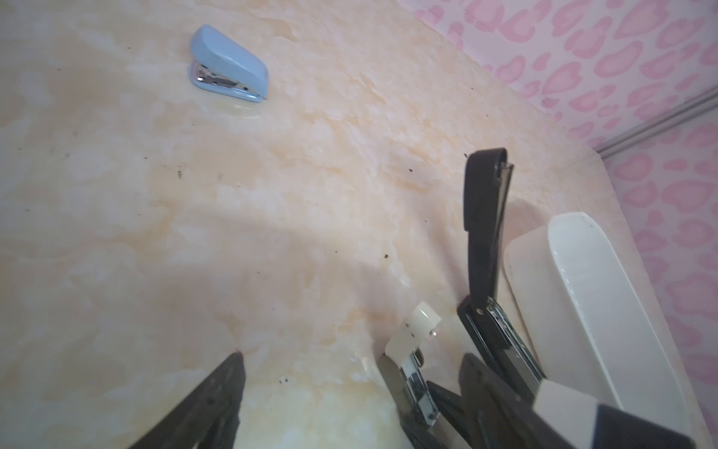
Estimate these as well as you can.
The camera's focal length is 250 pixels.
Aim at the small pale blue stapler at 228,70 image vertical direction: up
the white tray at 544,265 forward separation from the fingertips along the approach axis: 156 millimeters
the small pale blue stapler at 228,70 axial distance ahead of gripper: 173 millimeters
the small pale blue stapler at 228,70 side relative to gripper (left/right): left
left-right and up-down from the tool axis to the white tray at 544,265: 211 millimeters right / 69 millimeters down
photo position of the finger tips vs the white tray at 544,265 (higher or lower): lower
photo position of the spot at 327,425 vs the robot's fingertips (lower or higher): lower
